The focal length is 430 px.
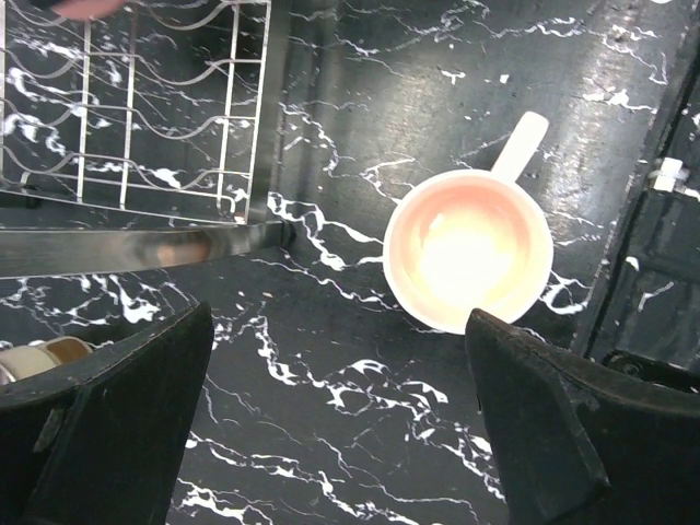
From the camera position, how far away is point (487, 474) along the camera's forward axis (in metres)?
0.328

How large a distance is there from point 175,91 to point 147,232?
0.676 feet

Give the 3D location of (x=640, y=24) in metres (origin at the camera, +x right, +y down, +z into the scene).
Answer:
(0.188, -0.152, 0.268)

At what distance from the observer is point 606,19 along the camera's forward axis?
272 millimetres

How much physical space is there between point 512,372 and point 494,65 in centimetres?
25.4

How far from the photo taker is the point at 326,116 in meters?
0.326

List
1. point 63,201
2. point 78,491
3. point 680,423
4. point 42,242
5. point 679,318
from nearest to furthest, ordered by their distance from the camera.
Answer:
1. point 680,423
2. point 78,491
3. point 42,242
4. point 679,318
5. point 63,201

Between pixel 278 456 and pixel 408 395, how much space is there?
5.16 inches

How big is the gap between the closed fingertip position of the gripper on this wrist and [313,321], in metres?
0.203

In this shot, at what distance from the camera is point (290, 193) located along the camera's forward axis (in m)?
0.341

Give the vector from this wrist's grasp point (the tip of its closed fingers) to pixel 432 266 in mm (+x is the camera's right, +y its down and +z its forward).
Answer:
(69, -18, 170)

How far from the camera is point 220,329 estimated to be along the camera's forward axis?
37.2 centimetres

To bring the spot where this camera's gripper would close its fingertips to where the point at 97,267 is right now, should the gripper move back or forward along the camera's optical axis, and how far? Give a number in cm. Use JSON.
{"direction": "forward", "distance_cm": 3.9}

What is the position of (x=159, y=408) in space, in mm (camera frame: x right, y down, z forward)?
(-46, 36, 108)

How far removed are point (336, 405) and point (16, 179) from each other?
372mm

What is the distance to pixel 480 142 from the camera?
0.300m

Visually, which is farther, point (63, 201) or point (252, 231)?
point (63, 201)

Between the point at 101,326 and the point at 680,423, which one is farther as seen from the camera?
the point at 101,326

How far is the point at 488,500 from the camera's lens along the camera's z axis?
33.0cm

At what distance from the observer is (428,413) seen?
334 millimetres

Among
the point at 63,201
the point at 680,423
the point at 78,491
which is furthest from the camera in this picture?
the point at 63,201

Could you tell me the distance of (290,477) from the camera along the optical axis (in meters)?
0.373

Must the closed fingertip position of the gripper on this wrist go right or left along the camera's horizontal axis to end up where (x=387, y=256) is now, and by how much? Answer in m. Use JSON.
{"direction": "right", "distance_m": 0.027}

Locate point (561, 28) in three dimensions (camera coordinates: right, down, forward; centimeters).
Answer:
(14.5, -15.6, 27.9)

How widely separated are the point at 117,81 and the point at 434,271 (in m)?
0.315

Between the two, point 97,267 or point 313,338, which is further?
point 313,338

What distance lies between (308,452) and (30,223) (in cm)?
34.3
